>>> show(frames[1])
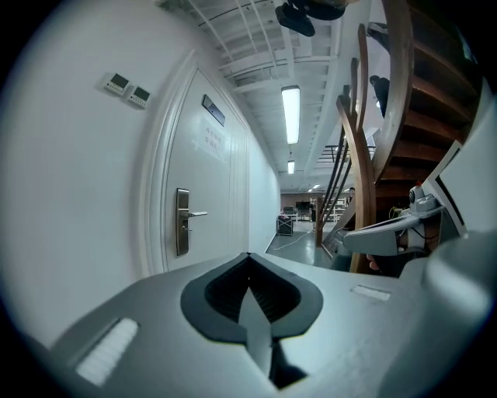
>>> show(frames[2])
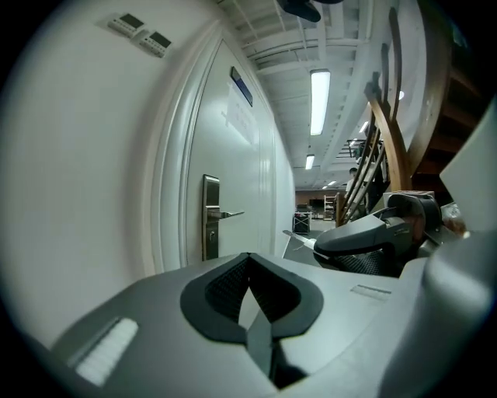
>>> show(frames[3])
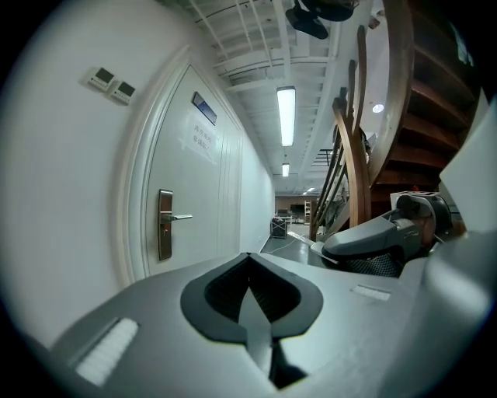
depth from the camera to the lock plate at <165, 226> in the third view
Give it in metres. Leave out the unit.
0.47
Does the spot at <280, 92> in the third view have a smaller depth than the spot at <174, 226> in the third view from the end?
no
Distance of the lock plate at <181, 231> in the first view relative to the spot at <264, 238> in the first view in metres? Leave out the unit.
1.84
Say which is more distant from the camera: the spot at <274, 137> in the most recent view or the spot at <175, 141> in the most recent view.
spot at <274, 137> in the most recent view
